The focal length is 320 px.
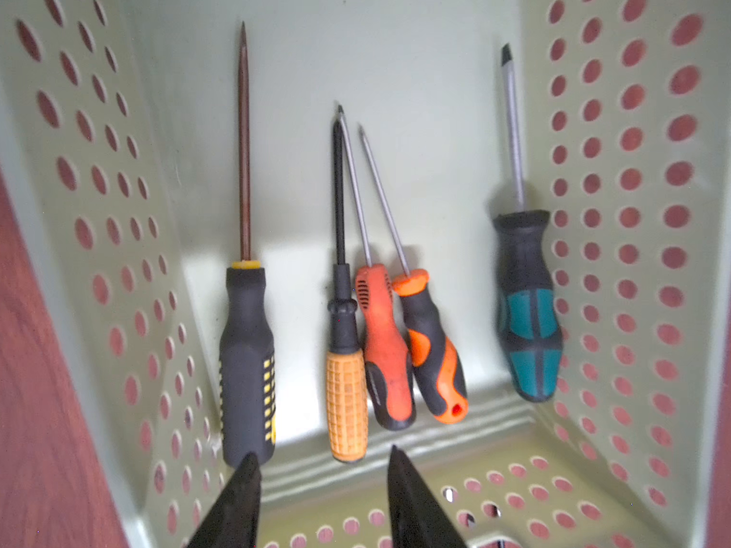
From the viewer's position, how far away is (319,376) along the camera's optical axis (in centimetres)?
17.4

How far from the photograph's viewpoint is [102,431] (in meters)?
0.08

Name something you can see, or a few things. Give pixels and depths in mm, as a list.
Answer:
- pale green perforated bin (421, 82): 162 mm
- screwdriver (246, 363): 142 mm

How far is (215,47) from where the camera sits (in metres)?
0.14

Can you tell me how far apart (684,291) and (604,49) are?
0.09 meters

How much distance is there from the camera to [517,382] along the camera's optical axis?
0.621 ft

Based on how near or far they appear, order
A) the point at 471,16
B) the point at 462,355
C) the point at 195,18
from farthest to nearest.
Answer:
the point at 462,355, the point at 471,16, the point at 195,18

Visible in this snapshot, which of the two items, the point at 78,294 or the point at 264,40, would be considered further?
the point at 264,40

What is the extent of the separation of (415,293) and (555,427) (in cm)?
12.1

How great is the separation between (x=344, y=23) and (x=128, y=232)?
0.12 metres

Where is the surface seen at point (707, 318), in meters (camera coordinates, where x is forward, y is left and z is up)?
(0.131, -0.121, -0.015)

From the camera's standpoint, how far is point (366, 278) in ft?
0.53

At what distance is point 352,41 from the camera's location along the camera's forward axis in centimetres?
14.9

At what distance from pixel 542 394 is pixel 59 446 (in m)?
0.25

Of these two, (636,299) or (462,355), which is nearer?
(636,299)

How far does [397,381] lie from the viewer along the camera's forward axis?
0.533ft

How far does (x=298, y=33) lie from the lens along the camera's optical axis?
0.467ft

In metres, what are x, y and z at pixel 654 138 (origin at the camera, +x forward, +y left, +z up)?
(0.135, -0.106, 0.047)
